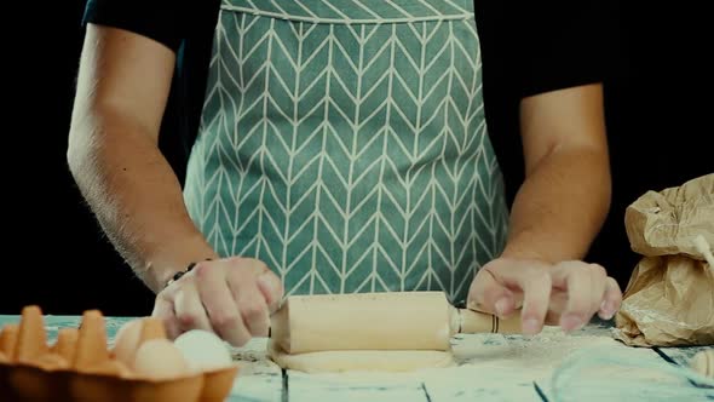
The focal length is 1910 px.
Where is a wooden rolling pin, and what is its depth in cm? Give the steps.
Position in the image: (376, 321)
Opposite edges: (272, 323), (519, 319)
Apparent span = sqrt((519 - 272)^2 + (323 - 319)^2) = 247 px
Real span: about 26.0 cm
Distance from the camera = focal length * real span / apparent span = 1910 * 26.0 / 247 = 201.1 cm
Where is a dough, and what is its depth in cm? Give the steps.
Position in the image: (360, 361)
Opposite edges: (268, 354), (454, 361)
Apparent span = sqrt((454 - 268)^2 + (361 - 354)^2) = 186 px
Real span: about 19.6 cm
Distance from the camera = focal length * real span / apparent span = 1910 * 19.6 / 186 = 201.3 cm
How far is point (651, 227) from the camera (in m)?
2.184
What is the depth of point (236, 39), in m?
2.490
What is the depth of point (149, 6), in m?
2.440
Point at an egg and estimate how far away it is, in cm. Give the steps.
Position in the image: (203, 350)
Opposite edges: (176, 338), (231, 362)
Apparent span = sqrt((231 - 176)^2 + (362 - 338)^2) = 60 px
Real span: about 5.5 cm
Distance from the camera = focal length * real span / apparent span = 1910 * 5.5 / 60 = 175.1 cm
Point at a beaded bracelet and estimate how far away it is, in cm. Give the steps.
Position in the image: (183, 273)
Opposite edges: (163, 287), (209, 258)
Apparent span = sqrt((209 - 163)^2 + (287 - 258)^2) = 54 px
Real span: about 5.9 cm
Distance from the camera = focal length * real span / apparent span = 1910 * 5.9 / 54 = 208.7 cm
